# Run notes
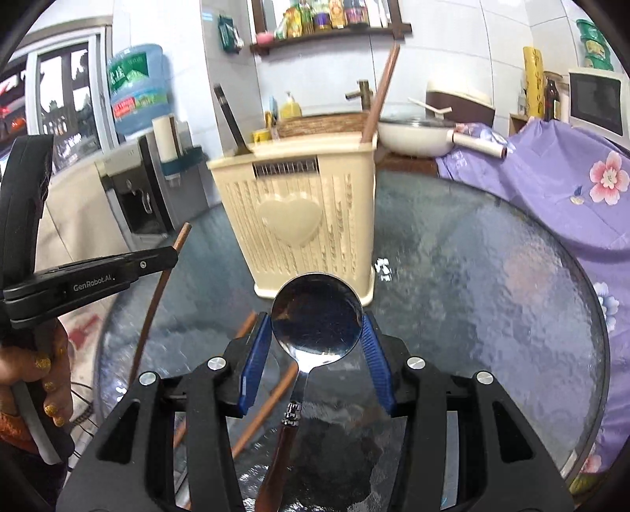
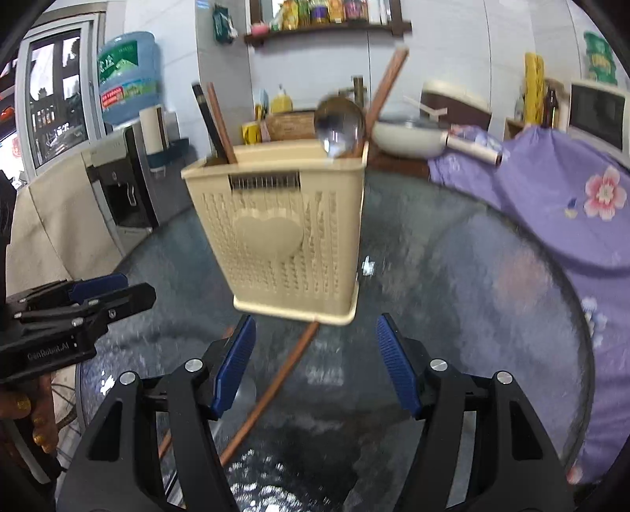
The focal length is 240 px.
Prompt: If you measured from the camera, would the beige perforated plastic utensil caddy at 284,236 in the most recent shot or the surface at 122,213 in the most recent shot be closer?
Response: beige perforated plastic utensil caddy at 284,236 in the most recent shot

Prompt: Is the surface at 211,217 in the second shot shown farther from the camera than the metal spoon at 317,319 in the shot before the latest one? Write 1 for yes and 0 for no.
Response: 1

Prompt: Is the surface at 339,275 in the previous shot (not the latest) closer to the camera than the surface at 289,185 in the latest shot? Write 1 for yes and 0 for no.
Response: 0

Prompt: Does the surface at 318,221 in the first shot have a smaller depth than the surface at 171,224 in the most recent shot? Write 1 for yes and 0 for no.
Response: 1

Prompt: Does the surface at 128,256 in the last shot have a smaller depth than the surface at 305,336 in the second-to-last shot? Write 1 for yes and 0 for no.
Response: 0

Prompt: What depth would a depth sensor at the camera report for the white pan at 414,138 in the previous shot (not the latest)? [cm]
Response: 63.7

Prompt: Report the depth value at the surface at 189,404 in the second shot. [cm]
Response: 5.2

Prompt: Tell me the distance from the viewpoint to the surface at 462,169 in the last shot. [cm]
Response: 59.8

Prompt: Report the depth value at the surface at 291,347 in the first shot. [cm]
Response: 11.7

